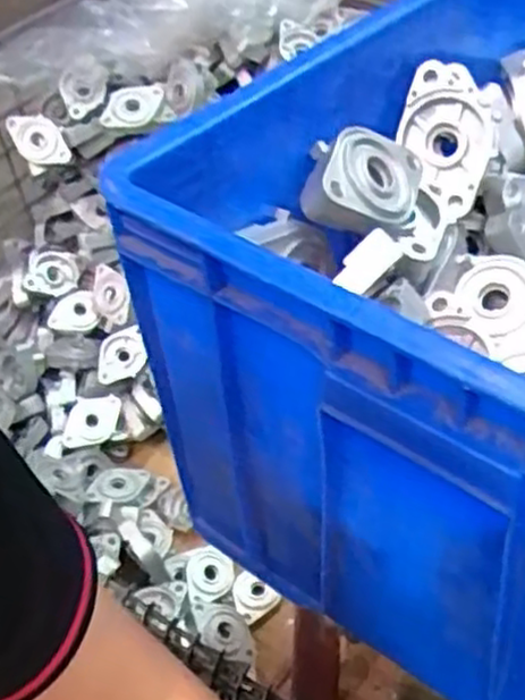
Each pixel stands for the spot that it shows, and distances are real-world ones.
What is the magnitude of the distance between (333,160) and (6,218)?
0.952 meters

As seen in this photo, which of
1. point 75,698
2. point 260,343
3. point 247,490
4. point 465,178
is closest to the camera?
point 75,698

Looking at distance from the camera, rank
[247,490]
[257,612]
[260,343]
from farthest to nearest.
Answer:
1. [257,612]
2. [247,490]
3. [260,343]

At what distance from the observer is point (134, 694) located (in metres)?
0.333

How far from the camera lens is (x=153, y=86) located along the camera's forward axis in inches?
48.37

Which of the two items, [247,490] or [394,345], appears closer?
[394,345]

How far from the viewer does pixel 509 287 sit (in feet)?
1.827

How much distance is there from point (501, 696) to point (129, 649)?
0.230 meters

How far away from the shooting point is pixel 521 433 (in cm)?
31.5

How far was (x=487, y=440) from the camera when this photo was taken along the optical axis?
31.8 cm

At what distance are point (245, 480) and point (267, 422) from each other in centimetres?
7.7

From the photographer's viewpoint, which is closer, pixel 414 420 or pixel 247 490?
pixel 414 420

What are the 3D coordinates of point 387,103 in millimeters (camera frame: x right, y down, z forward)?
(88, -171, 591)

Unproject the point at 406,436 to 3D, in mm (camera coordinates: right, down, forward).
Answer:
(61, 36, 338)

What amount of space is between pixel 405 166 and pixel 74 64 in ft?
2.634

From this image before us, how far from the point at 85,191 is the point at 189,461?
849 mm

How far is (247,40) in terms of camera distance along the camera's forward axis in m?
1.244

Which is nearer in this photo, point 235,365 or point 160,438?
point 235,365

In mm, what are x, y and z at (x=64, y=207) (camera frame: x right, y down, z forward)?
(-310, -220, 1338)

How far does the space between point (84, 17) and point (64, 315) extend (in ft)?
1.348

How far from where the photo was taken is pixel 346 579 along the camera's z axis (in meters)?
0.492

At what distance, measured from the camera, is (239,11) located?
121.2cm

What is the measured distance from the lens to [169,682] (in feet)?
1.138
